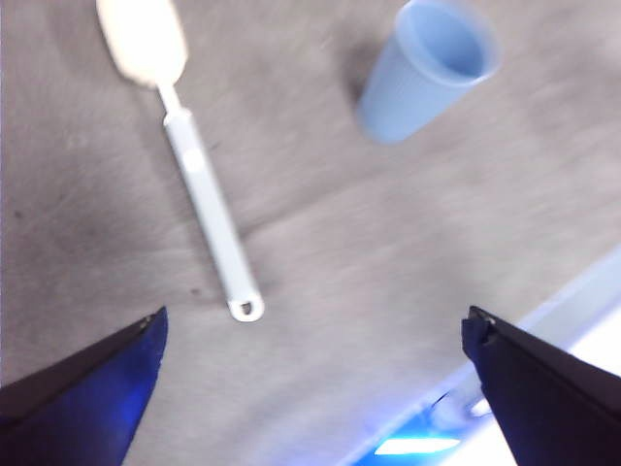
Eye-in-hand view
Question: What lateral offset separates the blue cup @ x=439, y=53 from the gripper's fingertips?
Answer: right by 10.0 centimetres

Question: How far should the fingers shift up or down, in the wrist frame, to be in line with the blue cup @ x=439, y=53?
Answer: up by 8.3 centimetres

Question: How much more must the gripper move forward for its fingers to be level with the blue cup @ x=439, y=53?
Answer: roughly 28.1 centimetres

